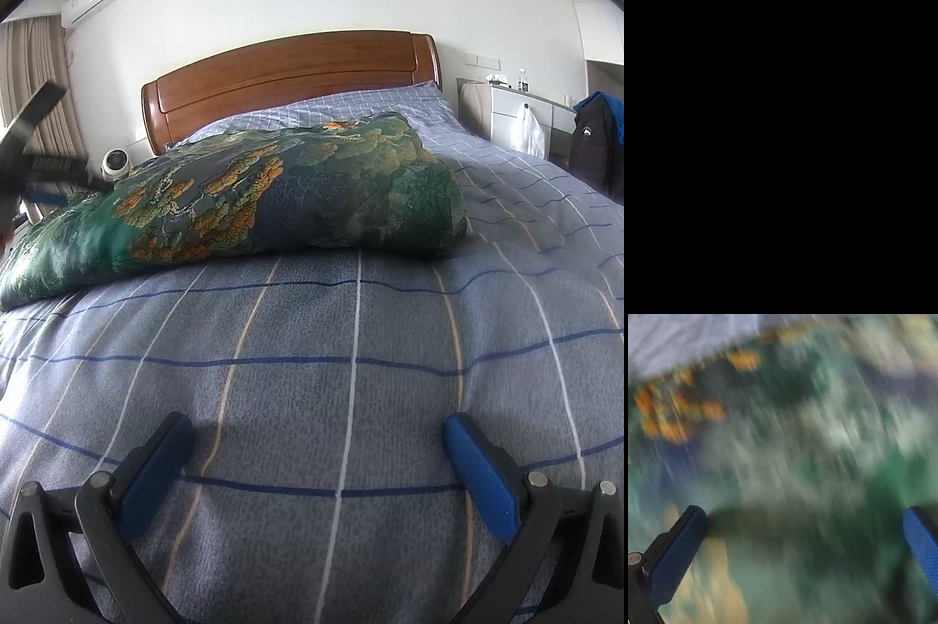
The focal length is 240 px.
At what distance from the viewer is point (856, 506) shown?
4.58 inches

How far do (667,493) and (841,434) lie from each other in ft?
0.377

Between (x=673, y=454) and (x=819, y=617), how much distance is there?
0.430 ft

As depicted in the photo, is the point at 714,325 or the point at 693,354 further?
the point at 714,325

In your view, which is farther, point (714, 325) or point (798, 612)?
point (714, 325)

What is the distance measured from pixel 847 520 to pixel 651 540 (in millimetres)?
115

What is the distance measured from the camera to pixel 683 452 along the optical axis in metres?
0.148

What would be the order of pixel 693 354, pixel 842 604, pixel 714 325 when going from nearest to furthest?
pixel 842 604 → pixel 693 354 → pixel 714 325

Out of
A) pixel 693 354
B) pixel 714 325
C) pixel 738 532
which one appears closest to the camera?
pixel 738 532

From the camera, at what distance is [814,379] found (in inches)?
5.85

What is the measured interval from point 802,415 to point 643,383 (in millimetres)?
158

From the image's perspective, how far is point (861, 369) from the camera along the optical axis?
0.145 metres

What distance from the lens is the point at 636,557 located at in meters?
0.070

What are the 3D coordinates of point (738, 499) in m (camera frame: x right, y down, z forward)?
(-0.025, 0.017, 0.130)

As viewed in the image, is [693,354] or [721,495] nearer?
[721,495]

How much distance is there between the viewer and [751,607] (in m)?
0.100

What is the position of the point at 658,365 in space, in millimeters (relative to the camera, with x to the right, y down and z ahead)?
(-208, -161, 321)

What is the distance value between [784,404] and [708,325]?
1.149ft

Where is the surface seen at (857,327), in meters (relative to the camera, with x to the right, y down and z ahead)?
(0.059, -0.114, 0.159)

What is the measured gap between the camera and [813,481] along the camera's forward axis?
128 mm

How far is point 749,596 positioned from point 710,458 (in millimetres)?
84

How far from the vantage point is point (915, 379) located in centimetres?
13.8

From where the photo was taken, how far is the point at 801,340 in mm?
162
